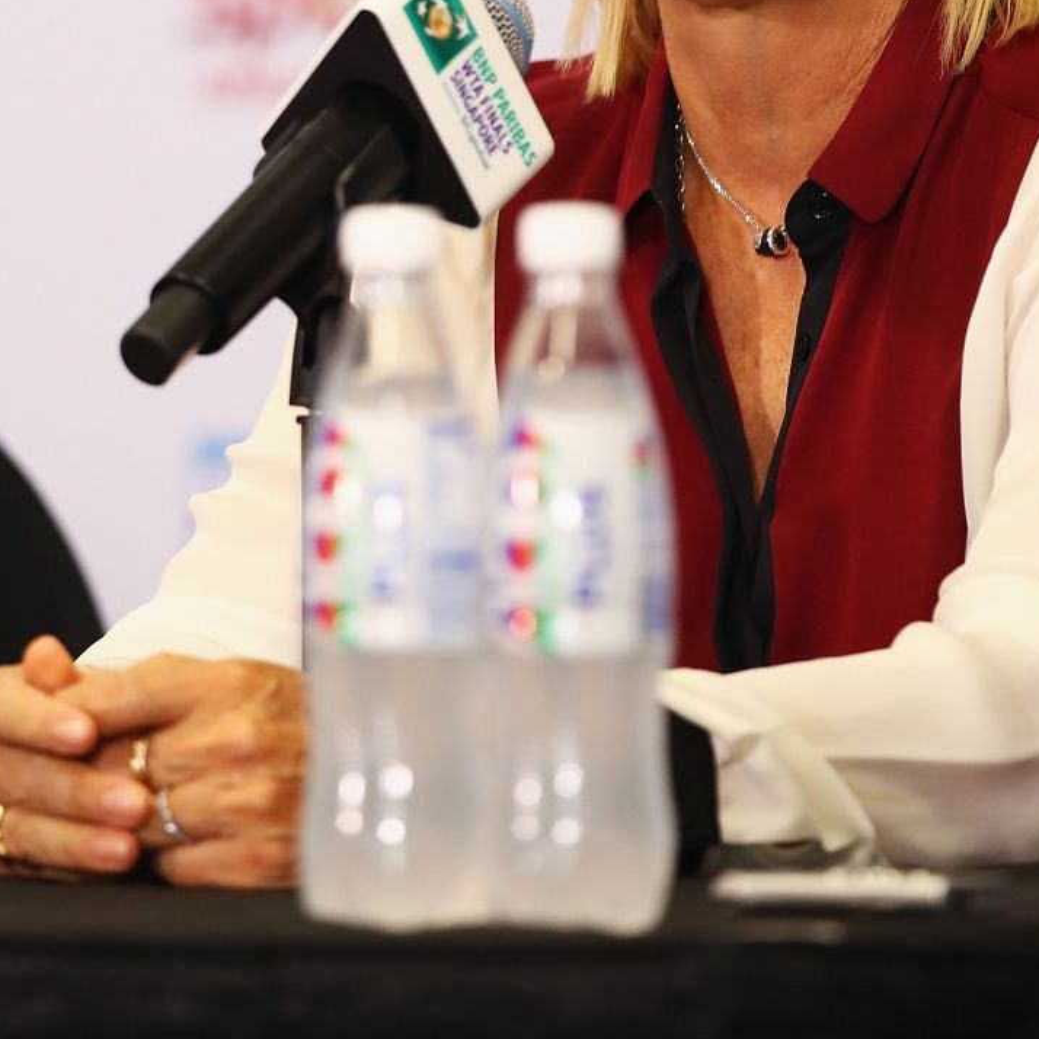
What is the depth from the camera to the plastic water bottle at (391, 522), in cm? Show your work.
Opposite edges: (396, 207), (391, 928)
True size parallel to the image plane ~ 23.2 cm
Apparent size = sqrt((396 - 391)**2 + (928 - 207)**2) = 721 px
Focal length ~ 15250 px
Depth = focal length * true size / apparent size = 15250 * 23.2 / 721 = 490.7 cm
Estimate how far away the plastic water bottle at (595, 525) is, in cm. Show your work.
Opposite edges: (586, 202), (582, 930)
True size parallel to the image plane ~ 23.4 cm
Apparent size = sqrt((586 - 582)**2 + (930 - 202)**2) = 728 px
Depth = focal length * true size / apparent size = 15250 * 23.4 / 728 = 490.2 cm
